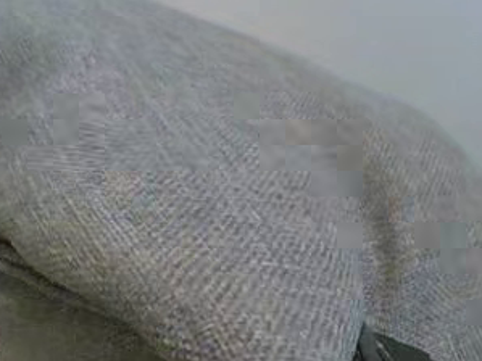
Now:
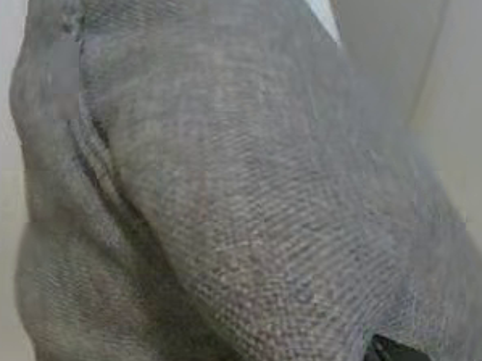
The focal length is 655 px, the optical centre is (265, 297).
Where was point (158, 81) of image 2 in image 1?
moved
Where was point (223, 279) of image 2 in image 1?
moved
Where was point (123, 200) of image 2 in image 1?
moved
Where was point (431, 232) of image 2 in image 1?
moved
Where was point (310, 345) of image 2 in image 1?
moved
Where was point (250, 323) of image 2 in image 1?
moved
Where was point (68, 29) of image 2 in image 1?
moved
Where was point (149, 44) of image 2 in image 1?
moved
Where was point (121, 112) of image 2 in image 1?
moved
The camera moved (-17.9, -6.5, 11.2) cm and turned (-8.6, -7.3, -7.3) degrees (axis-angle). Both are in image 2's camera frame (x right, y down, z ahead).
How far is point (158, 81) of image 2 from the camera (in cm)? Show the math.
Match in image 1: it moved, so can't triangulate
Estimated depth ≈ 12.0 cm
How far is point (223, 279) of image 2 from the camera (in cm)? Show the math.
Match in image 1: it moved, so can't triangulate
Estimated depth ≈ 8.2 cm
